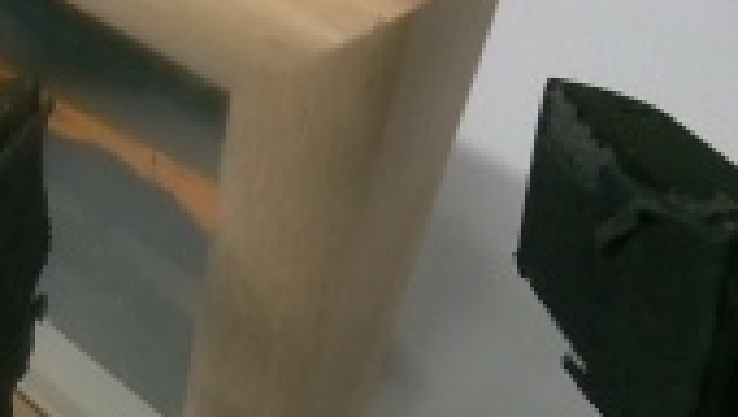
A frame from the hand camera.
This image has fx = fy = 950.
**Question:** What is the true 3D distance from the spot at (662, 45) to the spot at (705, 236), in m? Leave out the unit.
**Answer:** 0.179

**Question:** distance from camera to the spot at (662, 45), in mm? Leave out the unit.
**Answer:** 243

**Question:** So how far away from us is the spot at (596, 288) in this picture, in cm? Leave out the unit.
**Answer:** 8.8

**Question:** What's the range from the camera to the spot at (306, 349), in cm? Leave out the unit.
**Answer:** 9.4

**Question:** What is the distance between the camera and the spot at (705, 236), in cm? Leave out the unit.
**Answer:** 7.5

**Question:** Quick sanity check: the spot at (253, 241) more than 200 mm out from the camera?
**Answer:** No

